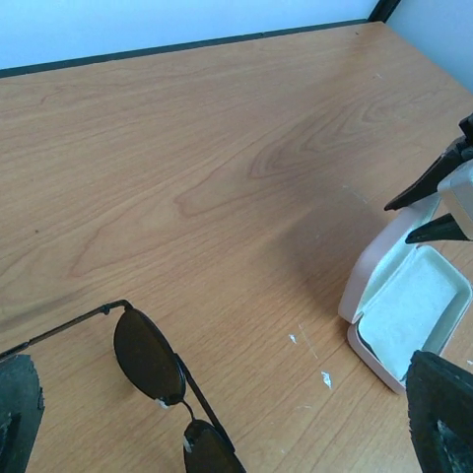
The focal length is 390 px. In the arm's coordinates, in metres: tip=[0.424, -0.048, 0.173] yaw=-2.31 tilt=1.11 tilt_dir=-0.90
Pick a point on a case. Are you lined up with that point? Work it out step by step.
Case: pixel (406, 301)
Where the gripper would land, going straight down: (132, 462)
Gap right in the image ≈ 0.230 m
Gap up in the image ≈ 0.138 m
Image right, in the arm's axes = (cos(yaw), sin(yaw)) = (cos(-2.31), sin(-2.31)) = (-0.674, -0.739)
Image up, in the arm's axes = (-sin(yaw), cos(yaw)) = (0.739, -0.674)
Move = gap right · image right + gap up · image up = 0.230 · (-0.674, -0.739) + 0.138 · (0.739, -0.674) = (-0.053, -0.263) m
Goal = tip + move = (0.424, -0.048) + (-0.053, -0.263) = (0.371, -0.311) m
Distance to move = √((-0.053)² + (-0.263)²) = 0.268 m
Lined up (within 0.02 m)? 0.268 ≥ 0.02, so no
